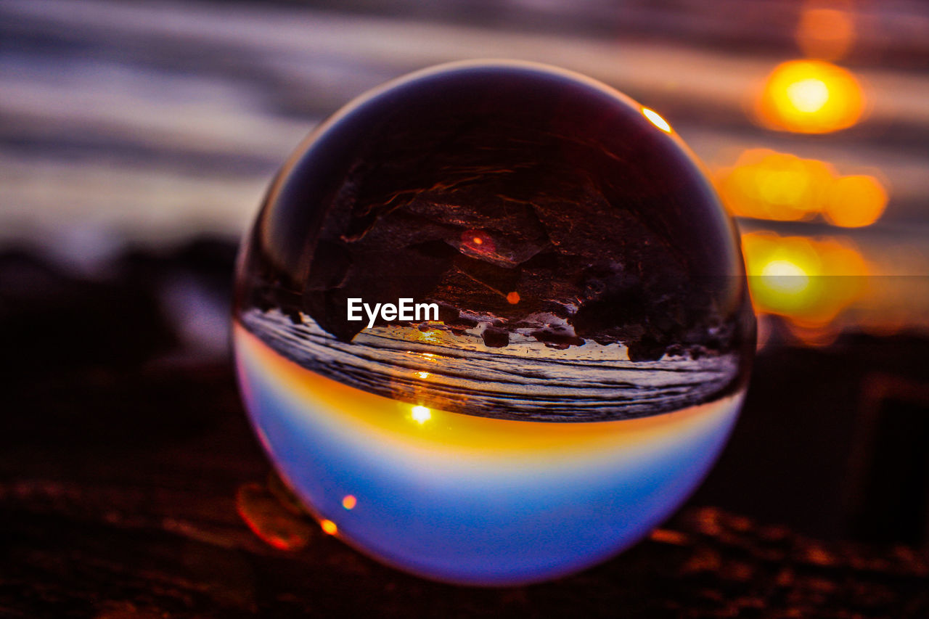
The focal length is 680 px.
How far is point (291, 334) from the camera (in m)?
0.107
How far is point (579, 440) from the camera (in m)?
0.102
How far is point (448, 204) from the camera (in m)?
0.099
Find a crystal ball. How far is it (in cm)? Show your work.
Position in the image: (493, 323)
Edges: (464, 583), (520, 66)
Size in pixels = √((520 - 464)² + (583 - 66)²) = 520 px
True size ≈ 8.0 cm
Depth = focal length × true size / size in pixels = 680 × 8.0 / 520 = 10.5 cm
